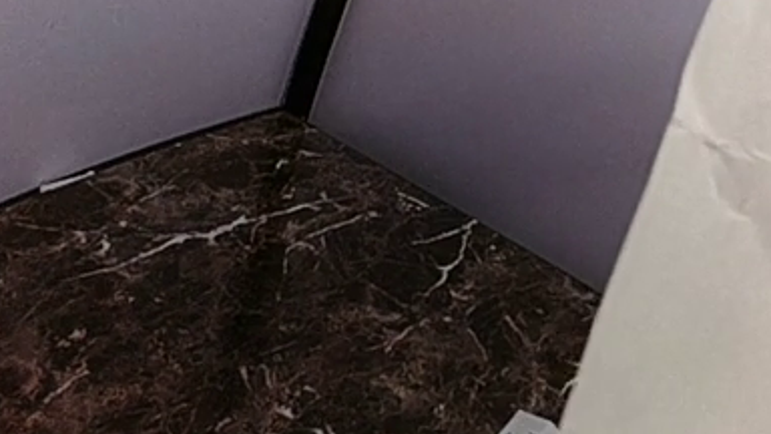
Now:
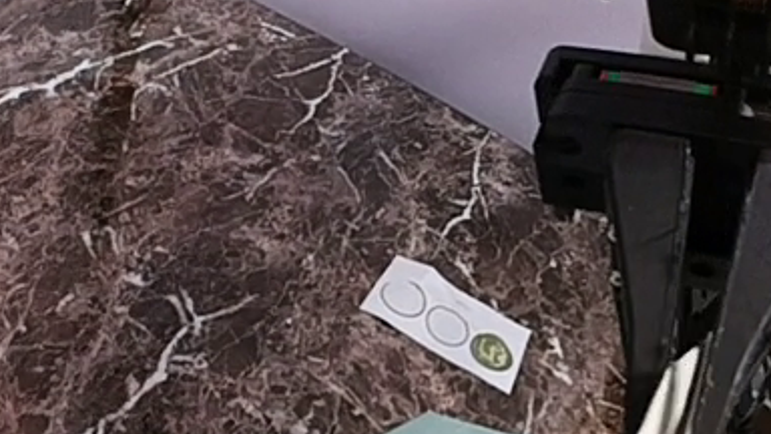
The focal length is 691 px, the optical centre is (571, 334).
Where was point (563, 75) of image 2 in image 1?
moved
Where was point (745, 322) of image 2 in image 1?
moved
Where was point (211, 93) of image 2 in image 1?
[354, 255]
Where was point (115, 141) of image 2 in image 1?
[269, 291]
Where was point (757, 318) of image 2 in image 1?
moved
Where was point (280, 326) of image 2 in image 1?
out of view
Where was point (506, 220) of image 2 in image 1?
hidden
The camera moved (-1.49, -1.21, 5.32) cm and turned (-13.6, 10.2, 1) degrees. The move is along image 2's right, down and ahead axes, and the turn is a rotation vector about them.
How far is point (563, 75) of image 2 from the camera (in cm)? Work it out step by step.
Same point in image 1: it moved, so can't triangulate
Depth by eye ~ 17.4 cm
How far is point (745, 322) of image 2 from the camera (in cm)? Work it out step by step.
Same point in image 1: it moved, so can't triangulate
Depth by eye ~ 14.5 cm
